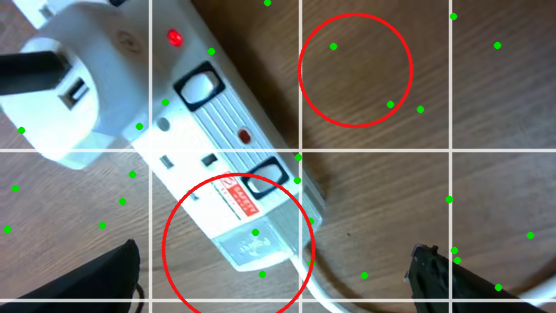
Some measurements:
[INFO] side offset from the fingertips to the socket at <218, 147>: left by 2.8 centimetres
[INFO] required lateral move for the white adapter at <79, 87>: left
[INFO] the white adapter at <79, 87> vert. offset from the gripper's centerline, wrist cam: up by 5.2 centimetres
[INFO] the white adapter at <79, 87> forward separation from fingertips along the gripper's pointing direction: 3.0 centimetres
